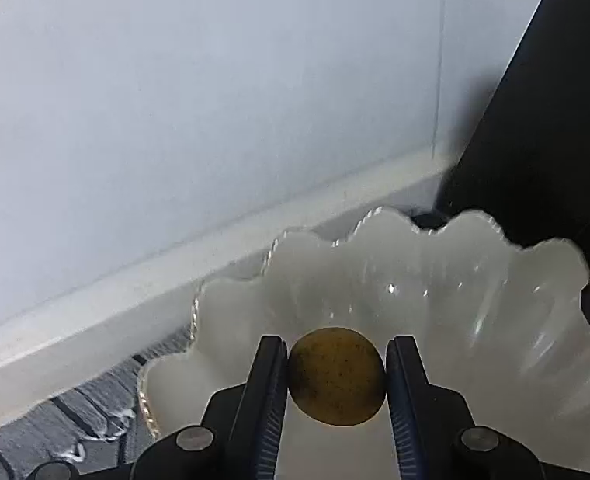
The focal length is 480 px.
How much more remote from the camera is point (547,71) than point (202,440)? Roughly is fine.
165mm

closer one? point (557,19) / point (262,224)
point (557,19)

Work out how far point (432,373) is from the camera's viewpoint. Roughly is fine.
277mm

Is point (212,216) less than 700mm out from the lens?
yes

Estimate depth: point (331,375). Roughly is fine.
115mm

